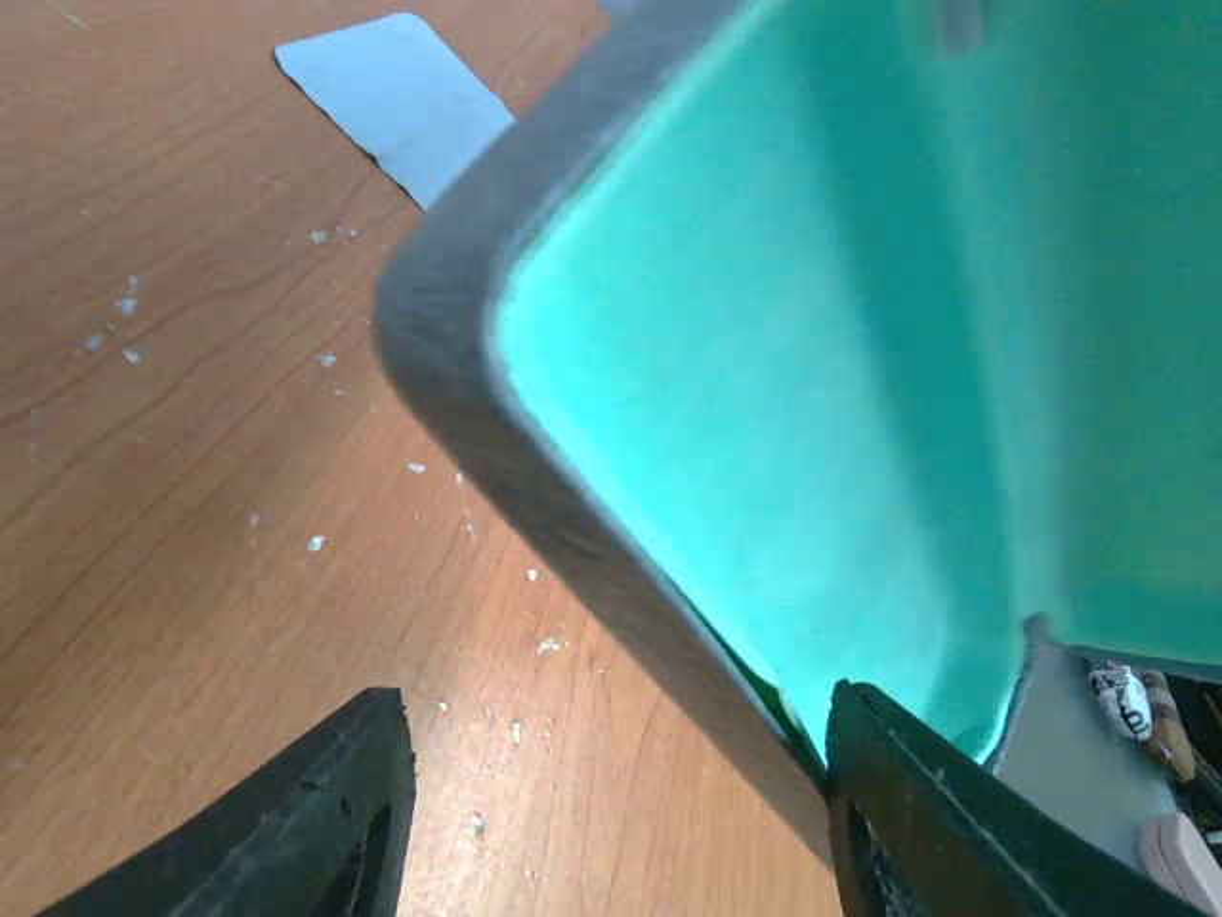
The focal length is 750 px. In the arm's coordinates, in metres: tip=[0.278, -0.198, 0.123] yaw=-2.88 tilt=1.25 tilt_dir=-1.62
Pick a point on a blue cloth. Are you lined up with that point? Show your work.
Blue cloth: pixel (384, 77)
Where the gripper would land if it went straight down: (615, 734)
Offset right in the picture ≈ -0.043 m
Offset up in the picture ≈ 0.334 m
Picture right, in the arm's axes = (cos(yaw), sin(yaw)) = (cos(-2.88), sin(-2.88)) = (-0.966, -0.259)
Picture up, in the arm's axes = (-sin(yaw), cos(yaw)) = (0.259, -0.966)
Move = offset right · picture right + offset up · picture up = -0.043 · (-0.966, -0.259) + 0.334 · (0.259, -0.966) = (0.128, -0.312) m
Goal = tip + move = (0.278, -0.198) + (0.128, -0.312) = (0.406, -0.510) m
Distance to move = √(0.128² + (-0.312)²) = 0.337 m
Lined up (within 0.02 m)? 0.337 ≥ 0.02, so no
